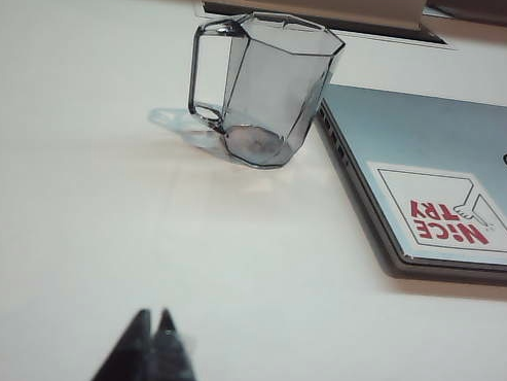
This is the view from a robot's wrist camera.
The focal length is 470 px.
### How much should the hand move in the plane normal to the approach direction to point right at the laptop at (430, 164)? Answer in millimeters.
right by 195 millimeters / down by 124 millimeters

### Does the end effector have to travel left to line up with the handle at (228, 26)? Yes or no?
no

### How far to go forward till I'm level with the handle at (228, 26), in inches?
~10.6 inches

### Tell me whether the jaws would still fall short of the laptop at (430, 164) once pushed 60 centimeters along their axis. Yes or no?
no

